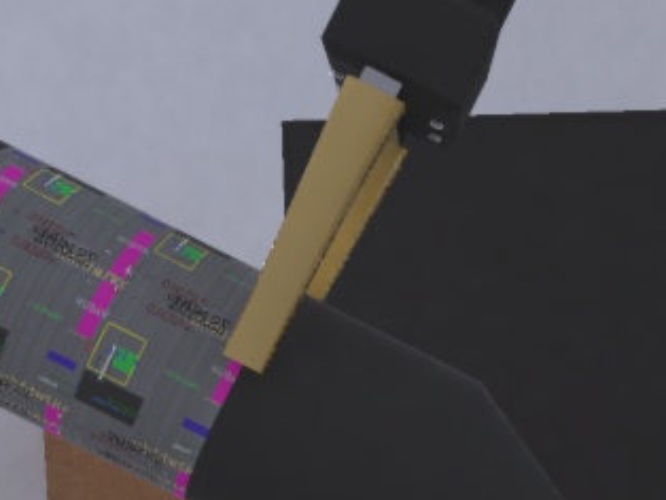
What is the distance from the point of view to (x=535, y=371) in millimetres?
1031

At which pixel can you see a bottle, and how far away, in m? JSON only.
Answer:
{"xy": [160, 382], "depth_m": 0.477}

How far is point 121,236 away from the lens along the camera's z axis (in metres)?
0.497

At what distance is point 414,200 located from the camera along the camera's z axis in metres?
1.063

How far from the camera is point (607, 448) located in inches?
39.81

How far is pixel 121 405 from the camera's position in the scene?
48.2 cm

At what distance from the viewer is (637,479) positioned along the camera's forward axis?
1.003 metres

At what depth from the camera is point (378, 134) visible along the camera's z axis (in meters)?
0.456

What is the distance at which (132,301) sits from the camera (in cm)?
48.2
